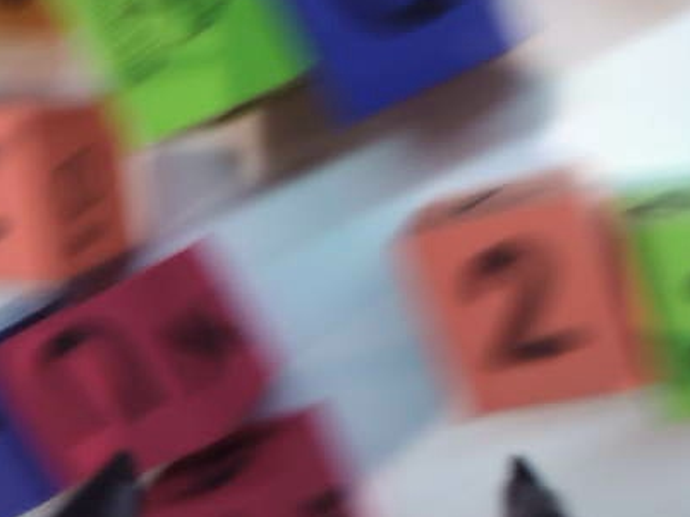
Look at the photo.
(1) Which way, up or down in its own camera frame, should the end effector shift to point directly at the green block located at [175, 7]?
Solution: up
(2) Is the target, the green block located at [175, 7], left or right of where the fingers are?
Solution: left
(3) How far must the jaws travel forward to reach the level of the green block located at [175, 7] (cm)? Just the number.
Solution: 12.3
